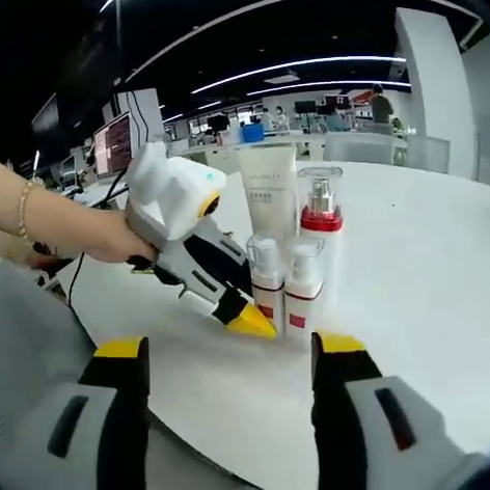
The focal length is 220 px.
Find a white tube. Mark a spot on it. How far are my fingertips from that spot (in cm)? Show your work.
Where the fingertips would meet: pixel (247, 329), depth ≈ 12.8 cm
White tube: pixel (267, 167), depth ≈ 18.4 cm
Forward = object depth − fingertip depth = 18.4 − 12.8 = 5.6 cm
Right of the fingertips ≈ 2.2 cm
Down from the fingertips ≈ -12.0 cm
Straight-line distance = √(forward² + right² + down²) = √(5.6² + 2.2² + (-12.0)²) = 13.4 cm
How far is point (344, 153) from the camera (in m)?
1.062
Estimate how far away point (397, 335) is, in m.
0.170
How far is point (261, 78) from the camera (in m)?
4.472
